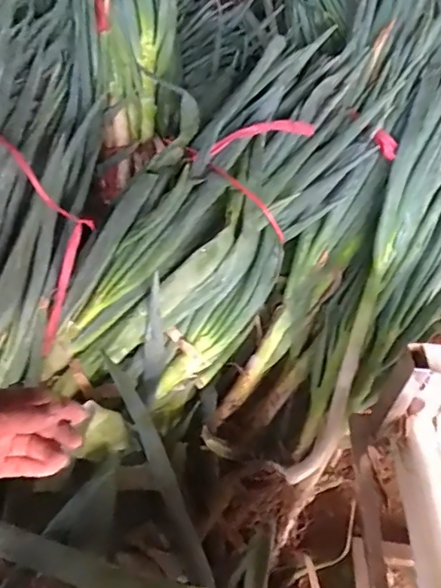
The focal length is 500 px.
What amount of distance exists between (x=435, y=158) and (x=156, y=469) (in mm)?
687

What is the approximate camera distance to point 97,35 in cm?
90.8

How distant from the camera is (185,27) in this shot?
41.99 inches

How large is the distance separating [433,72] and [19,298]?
2.704ft

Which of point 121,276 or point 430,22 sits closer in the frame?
point 121,276

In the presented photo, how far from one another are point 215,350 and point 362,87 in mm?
538

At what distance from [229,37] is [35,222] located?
584 millimetres

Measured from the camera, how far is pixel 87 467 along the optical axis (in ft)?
2.27

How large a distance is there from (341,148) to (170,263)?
0.34 m

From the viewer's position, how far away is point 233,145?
0.80 metres

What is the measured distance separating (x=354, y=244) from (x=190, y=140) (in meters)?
0.34

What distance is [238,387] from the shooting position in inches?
32.36

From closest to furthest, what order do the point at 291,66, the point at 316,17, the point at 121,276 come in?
the point at 121,276 → the point at 291,66 → the point at 316,17

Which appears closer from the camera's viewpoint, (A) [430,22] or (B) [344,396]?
(B) [344,396]

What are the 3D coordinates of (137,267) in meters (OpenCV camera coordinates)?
(-0.127, -0.042, 0.771)

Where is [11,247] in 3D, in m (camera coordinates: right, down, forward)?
(-0.331, -0.074, 0.801)

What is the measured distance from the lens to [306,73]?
0.87m

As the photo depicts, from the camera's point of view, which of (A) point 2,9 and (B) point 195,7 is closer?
(A) point 2,9

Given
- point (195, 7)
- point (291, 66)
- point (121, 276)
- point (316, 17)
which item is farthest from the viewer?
point (195, 7)

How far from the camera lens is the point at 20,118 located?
916 mm

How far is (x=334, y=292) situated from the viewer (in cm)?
89.2

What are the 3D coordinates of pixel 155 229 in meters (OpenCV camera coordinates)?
(-0.098, -0.099, 0.765)

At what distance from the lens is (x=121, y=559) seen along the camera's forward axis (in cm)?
61.5
